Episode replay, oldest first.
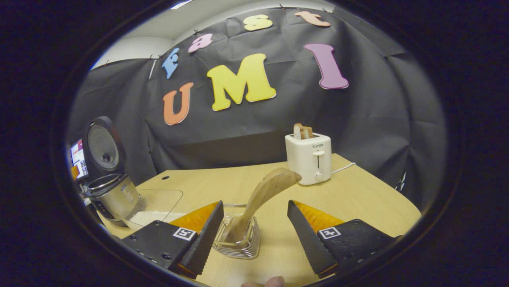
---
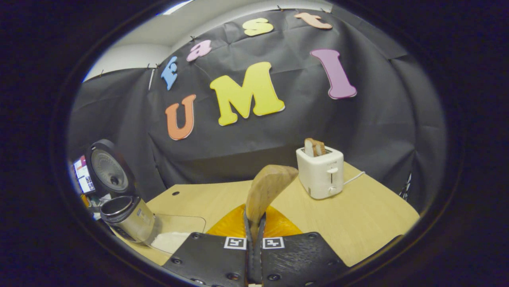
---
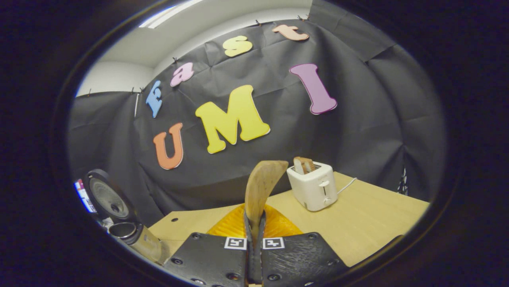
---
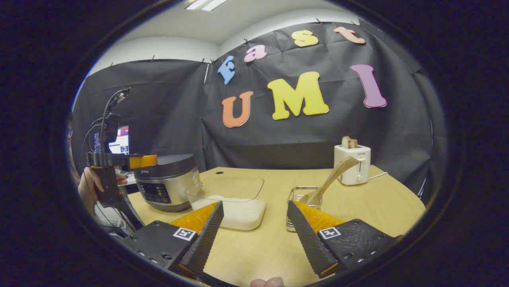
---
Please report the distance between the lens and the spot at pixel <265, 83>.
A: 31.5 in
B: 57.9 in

A

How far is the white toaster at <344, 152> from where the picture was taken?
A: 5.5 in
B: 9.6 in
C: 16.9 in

C

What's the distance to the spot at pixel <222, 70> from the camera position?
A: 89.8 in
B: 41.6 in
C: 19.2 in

B

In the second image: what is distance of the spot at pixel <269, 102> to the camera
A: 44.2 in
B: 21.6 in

B

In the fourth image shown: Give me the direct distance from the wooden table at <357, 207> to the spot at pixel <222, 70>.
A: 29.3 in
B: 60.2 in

B

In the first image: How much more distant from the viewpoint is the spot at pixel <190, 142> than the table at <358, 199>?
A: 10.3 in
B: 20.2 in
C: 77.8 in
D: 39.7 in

B

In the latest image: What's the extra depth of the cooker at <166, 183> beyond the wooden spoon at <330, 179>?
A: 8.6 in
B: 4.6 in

B

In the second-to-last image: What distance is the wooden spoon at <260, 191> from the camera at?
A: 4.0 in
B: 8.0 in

A

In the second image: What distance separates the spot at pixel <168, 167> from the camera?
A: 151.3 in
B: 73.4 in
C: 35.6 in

C

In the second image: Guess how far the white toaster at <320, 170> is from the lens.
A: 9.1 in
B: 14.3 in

B

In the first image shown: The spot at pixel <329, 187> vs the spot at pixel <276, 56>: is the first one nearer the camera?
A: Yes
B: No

A

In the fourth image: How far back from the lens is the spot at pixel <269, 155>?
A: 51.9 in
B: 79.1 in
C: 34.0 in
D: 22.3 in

C

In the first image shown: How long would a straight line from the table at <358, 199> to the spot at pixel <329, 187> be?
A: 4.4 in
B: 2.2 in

A

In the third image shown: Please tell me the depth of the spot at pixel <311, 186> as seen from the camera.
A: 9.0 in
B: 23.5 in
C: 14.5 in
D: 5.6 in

C

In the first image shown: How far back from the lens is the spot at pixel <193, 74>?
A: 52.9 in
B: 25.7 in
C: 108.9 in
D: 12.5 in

B

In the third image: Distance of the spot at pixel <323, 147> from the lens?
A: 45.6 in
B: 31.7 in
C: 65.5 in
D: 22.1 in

D

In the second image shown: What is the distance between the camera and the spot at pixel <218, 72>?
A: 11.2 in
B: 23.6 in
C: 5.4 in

B

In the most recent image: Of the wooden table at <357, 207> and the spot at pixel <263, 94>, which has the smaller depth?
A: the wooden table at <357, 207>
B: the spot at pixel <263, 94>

A

